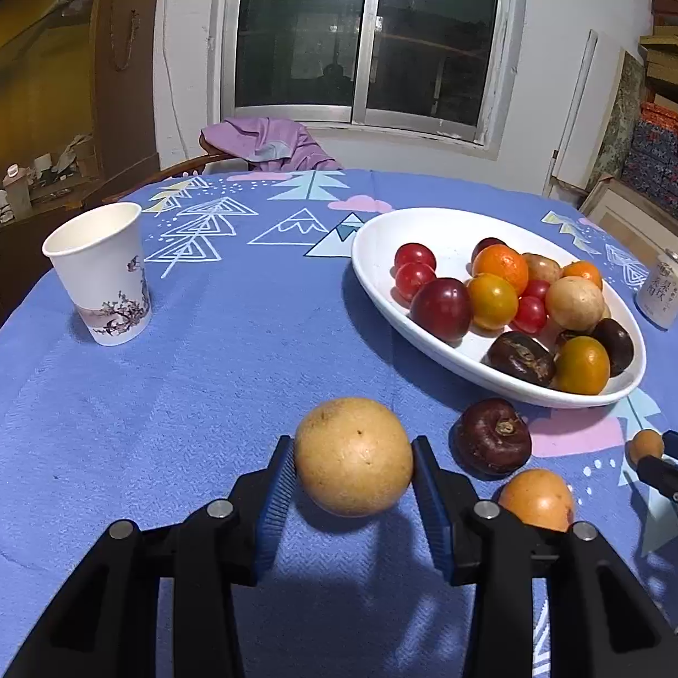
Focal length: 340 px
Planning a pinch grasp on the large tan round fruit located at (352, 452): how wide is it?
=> 4 centimeters
